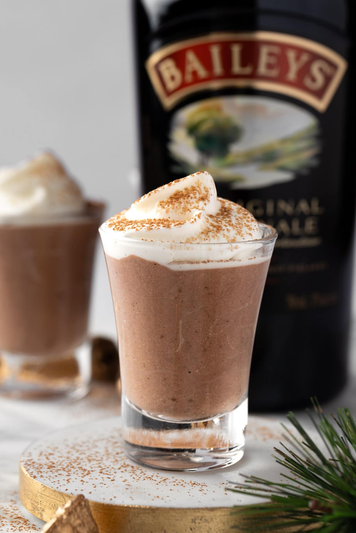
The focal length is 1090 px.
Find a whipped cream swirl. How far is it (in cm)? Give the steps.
Pixel: (185, 227)
Endpoints: (102, 224), (269, 234)
Apparent size = √((269 - 102)² + (234 - 224)²) = 167 px
Real size ≈ 4.7 cm
Depth = focal length × real size / apparent size = 1090 × 4.7 / 167 = 30.7 cm
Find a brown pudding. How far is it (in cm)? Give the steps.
Pixel: (184, 334)
Endpoints: (180, 270), (194, 419)
Apparent size = √((194 - 180)² + (419 - 270)²) = 150 px
Real size ≈ 4.3 cm
Depth = focal length × real size / apparent size = 1090 × 4.3 / 150 = 31.2 cm
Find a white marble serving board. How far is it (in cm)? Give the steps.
Pixel: (135, 482)
Endpoints: (20, 461), (279, 474)
Apparent size = √((279 - 20)² + (474 - 461)²) = 259 px
Real size ≈ 7.5 cm
Depth = focal length × real size / apparent size = 1090 × 7.5 / 259 = 31.6 cm
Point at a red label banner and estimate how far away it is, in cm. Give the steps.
Pixel: (248, 66)
Endpoints: (146, 65), (346, 68)
Apparent size = √((346 - 146)² + (68 - 65)²) = 200 px
Real size ≈ 7.2 cm
Depth = focal length × real size / apparent size = 1090 × 7.2 / 200 = 39.2 cm
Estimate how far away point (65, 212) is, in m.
0.418
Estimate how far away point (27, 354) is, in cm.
42.8
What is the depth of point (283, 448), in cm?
33.0
